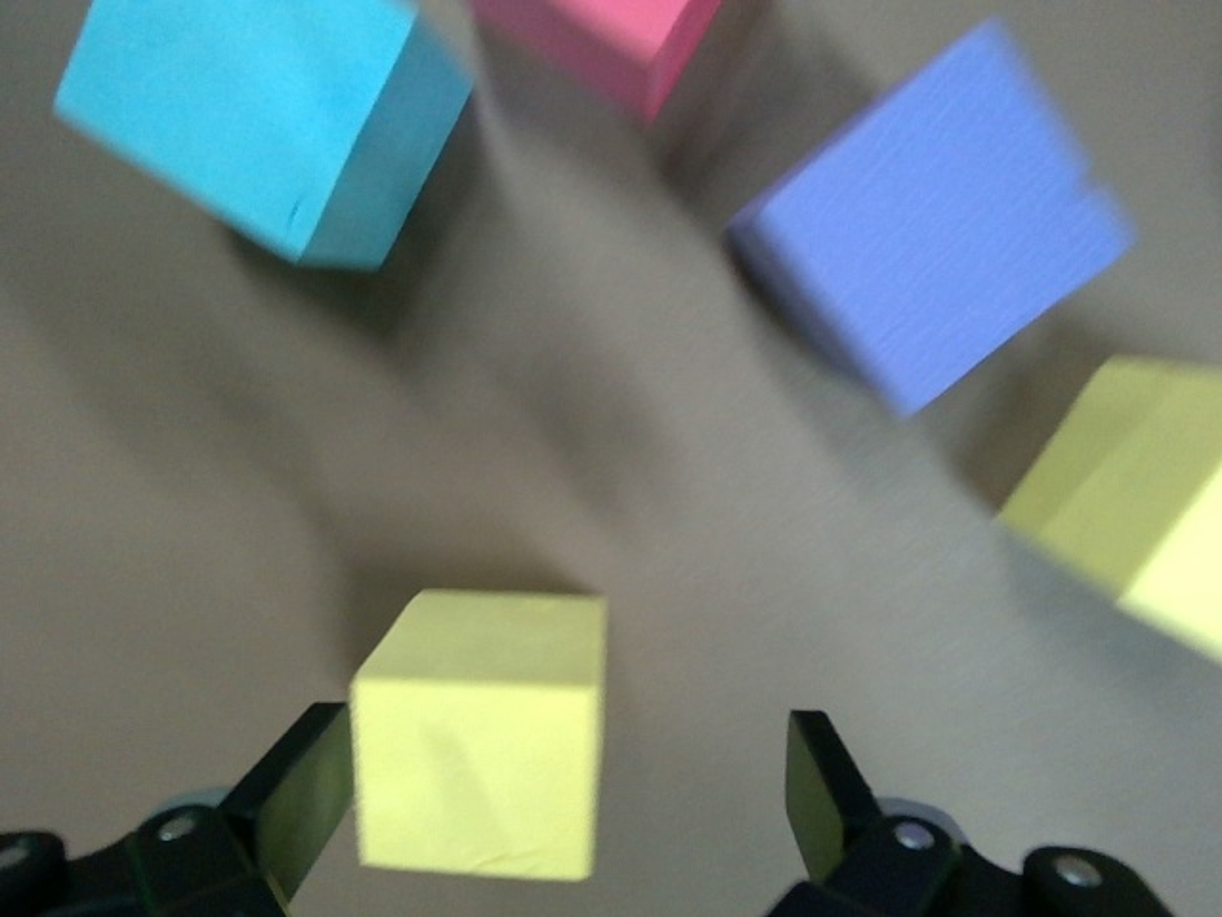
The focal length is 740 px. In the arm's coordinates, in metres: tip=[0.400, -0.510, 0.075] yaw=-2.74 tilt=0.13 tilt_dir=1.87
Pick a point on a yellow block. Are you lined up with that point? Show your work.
Yellow block: at (478, 698)
Where the gripper would land: (580, 666)
Error right in the image ≈ -0.025 m
Error up in the image ≈ -0.003 m
Image right, in the arm's axes = (cos(yaw), sin(yaw)) = (cos(-2.74), sin(-2.74)) = (-0.920, -0.391)
Image up, in the arm's axes = (-sin(yaw), cos(yaw)) = (0.391, -0.920)
Move = error right × image right + error up × image up = -0.025 × (-0.920, -0.391) + (-0.003) × (0.391, -0.920) = (0.022, 0.013) m
Target = tip + move = (0.400, -0.510) + (0.022, 0.013) = (0.422, -0.497) m
Distance to move = √(0.022² + 0.013²) = 0.026 m
Lined up (within 0.02 m)? 0.026 ≥ 0.02, so no
